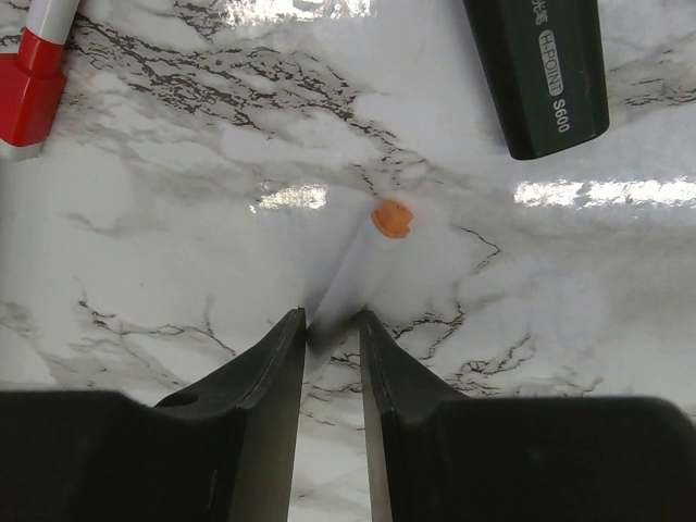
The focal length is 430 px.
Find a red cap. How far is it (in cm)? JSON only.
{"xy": [26, 101], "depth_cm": 12.1}
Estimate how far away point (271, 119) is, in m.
0.12
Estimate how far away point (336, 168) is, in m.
0.13
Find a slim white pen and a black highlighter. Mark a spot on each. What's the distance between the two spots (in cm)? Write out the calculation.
Slim white pen: pixel (353, 273), depth ≈ 14.3 cm
Black highlighter: pixel (538, 64), depth ≈ 9.5 cm
Offset across the image ≈ 6.3 cm
Depth offset = 14.3 - 9.5 = 4.8 cm
Straight-line distance = √(offset across the image² + depth offset²) = √(6.3² + 4.8²) = 7.9 cm
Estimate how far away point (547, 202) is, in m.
0.12
